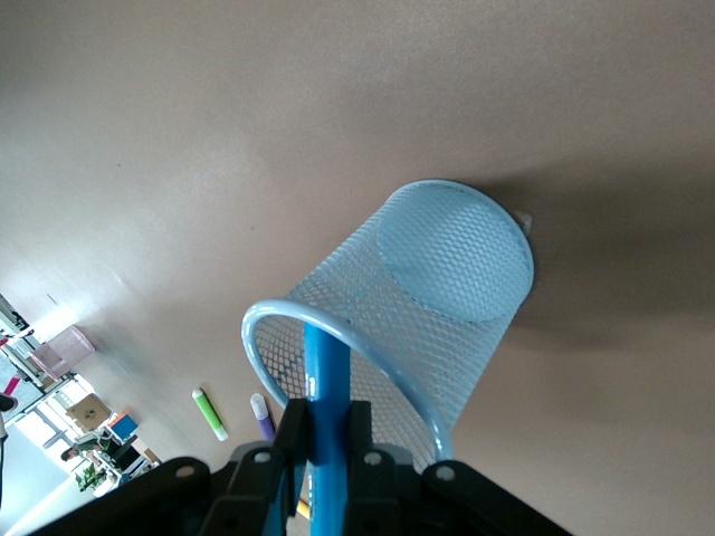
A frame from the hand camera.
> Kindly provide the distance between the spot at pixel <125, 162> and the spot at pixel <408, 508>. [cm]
35.5 cm.
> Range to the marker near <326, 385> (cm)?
13.7 cm.
